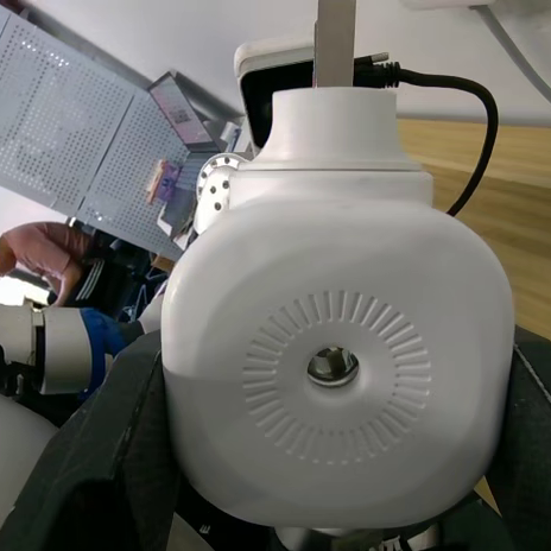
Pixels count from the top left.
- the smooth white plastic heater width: 0.054m.
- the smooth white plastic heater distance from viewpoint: 0.072m.
